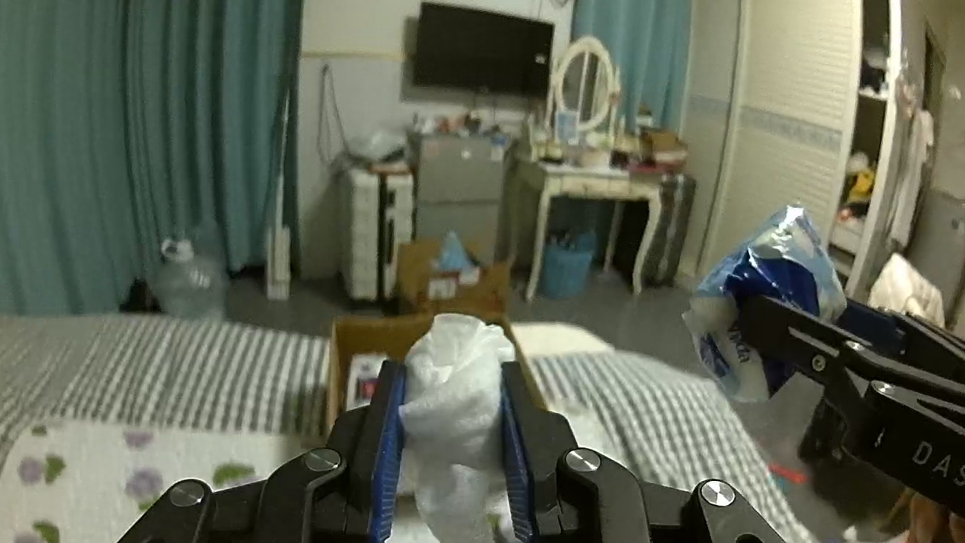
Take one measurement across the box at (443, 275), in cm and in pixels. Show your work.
Actual size: about 48.2 cm
Endpoints: (398, 274), (509, 277)
Size in pixels = sqrt((509 - 398)^2 + (277 - 274)^2) = 111 px
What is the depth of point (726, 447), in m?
0.49
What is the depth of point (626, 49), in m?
2.25
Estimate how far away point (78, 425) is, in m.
0.39
